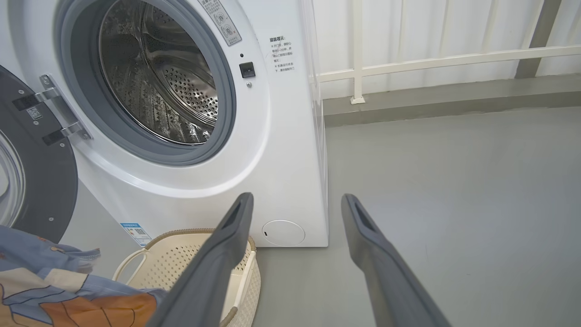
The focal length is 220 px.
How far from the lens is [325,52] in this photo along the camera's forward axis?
103.1 cm

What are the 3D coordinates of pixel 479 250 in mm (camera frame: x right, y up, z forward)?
(421, -194, 479)

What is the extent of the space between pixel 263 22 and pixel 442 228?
592mm

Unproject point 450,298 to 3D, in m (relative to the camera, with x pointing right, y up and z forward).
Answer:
(0.308, -0.261, 0.414)

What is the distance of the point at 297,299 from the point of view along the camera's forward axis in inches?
18.47

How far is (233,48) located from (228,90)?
6.4cm

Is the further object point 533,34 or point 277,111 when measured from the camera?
point 533,34

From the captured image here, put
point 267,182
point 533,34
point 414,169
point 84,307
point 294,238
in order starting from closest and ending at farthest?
point 84,307 → point 267,182 → point 294,238 → point 414,169 → point 533,34

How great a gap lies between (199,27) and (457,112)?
1.138 metres

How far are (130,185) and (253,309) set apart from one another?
0.375m

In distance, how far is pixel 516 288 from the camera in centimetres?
40.1

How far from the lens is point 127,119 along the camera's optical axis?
47.8 cm

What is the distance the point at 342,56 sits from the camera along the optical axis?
1.035 meters

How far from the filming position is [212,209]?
0.506 m

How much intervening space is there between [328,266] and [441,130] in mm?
778

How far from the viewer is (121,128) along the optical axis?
460 mm

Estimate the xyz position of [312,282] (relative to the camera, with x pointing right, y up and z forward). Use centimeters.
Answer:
(5.1, -26.7, 49.3)

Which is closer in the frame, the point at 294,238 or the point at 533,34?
the point at 294,238

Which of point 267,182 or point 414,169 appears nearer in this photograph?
point 267,182

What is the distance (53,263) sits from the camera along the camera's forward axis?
24.7cm

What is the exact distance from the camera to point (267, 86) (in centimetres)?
34.3

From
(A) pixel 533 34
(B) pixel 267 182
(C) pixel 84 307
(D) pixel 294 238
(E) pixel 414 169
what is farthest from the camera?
(A) pixel 533 34

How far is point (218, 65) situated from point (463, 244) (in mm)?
625
